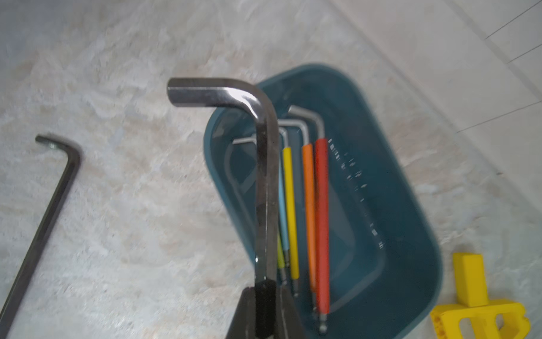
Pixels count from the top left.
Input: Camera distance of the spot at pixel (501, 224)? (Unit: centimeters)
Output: around 29.6 centimeters
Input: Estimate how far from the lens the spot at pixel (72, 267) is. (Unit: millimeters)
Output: around 189 millimeters
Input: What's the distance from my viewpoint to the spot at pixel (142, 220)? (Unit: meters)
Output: around 0.209 meters
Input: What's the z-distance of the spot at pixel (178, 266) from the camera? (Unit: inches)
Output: around 8.1 inches
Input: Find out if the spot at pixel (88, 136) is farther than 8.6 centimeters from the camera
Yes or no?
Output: yes
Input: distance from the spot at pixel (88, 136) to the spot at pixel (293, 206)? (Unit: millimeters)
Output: around 237 millimeters
